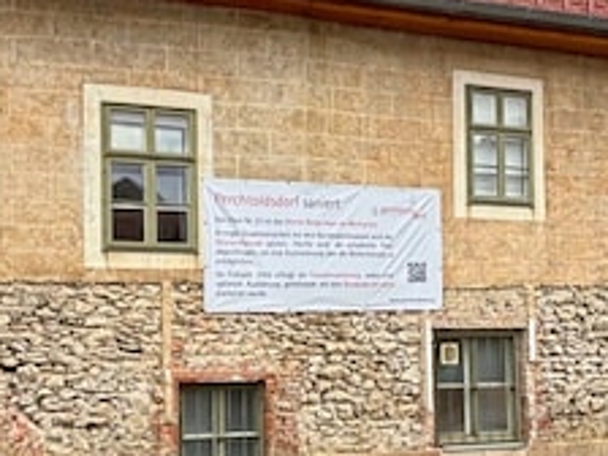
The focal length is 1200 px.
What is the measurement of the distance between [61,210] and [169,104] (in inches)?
58.4

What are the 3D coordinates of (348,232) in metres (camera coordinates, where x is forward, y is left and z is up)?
(12.35, -0.46, -0.04)

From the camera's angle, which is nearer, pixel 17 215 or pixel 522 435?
pixel 17 215

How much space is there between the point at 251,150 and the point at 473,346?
330 cm

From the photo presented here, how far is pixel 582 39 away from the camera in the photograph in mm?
13337

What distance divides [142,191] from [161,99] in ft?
3.01

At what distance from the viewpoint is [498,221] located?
1309 centimetres

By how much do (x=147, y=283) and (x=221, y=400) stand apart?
1.38 metres

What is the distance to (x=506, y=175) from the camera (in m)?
13.2

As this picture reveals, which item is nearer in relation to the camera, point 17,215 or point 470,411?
point 17,215

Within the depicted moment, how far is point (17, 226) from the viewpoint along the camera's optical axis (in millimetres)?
11010

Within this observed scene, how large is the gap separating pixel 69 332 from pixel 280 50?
11.5 ft

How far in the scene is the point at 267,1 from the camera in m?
12.0

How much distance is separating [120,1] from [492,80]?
14.0ft

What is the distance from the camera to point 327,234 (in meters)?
12.3

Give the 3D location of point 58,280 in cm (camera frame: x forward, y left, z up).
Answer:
(1113, 225, -48)

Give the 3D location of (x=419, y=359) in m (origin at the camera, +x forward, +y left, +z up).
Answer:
(12.62, -1.21, -1.37)

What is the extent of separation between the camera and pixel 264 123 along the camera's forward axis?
12.1 m

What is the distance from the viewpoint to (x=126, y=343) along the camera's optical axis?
11.3 metres

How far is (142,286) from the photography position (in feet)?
37.6
